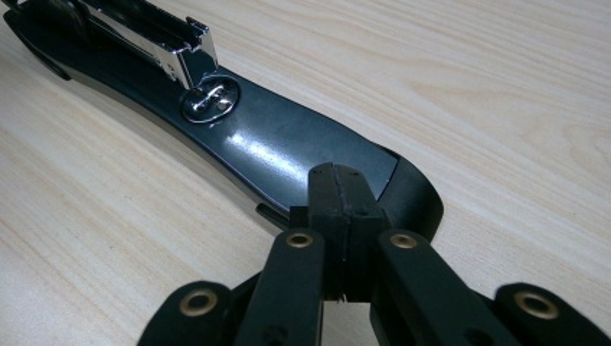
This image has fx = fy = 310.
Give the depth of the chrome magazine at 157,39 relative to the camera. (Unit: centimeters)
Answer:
12.2
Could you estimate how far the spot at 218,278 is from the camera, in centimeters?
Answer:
11.4
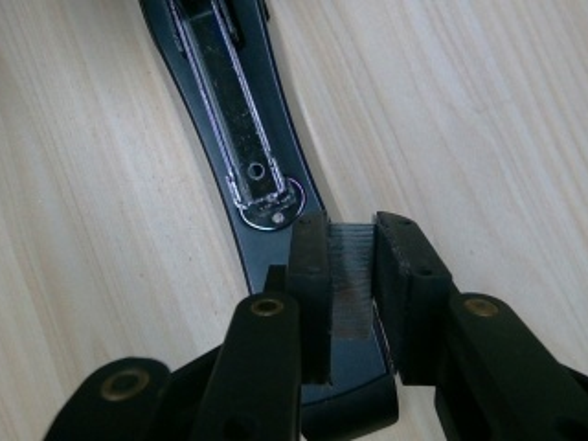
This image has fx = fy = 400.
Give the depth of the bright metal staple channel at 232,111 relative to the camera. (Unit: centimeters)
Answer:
16.2
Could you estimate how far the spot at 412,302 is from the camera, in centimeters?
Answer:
7.4
